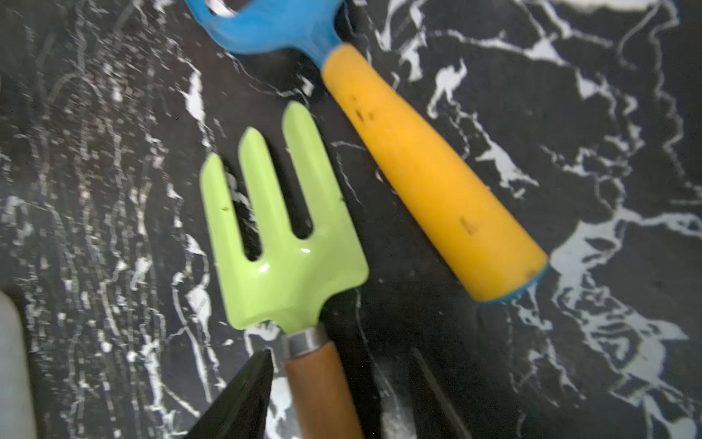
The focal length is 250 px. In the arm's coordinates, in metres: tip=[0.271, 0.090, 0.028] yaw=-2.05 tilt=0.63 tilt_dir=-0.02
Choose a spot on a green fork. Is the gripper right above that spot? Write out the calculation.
Green fork: at (279, 287)
Where the gripper would land: (341, 362)
Offset right in the picture: about -0.031 m
Offset up in the picture: about 0.025 m
Picture right, in the arm's axes = (cos(yaw), sin(yaw)) = (cos(-2.05), sin(-2.05)) = (-0.461, -0.887)
Picture up, in the arm's axes = (-sin(yaw), cos(yaw)) = (0.887, -0.461)
Move = offset right * picture right + offset up * picture up = -0.031 * (-0.461, -0.887) + 0.025 * (0.887, -0.461) = (0.036, 0.016) m
Goal = tip + move = (0.271, 0.090) + (0.036, 0.016) = (0.307, 0.106) m
Distance to move = sqrt(0.036^2 + 0.016^2) = 0.039 m
Lined up (within 0.02 m)? 0.039 >= 0.02, so no
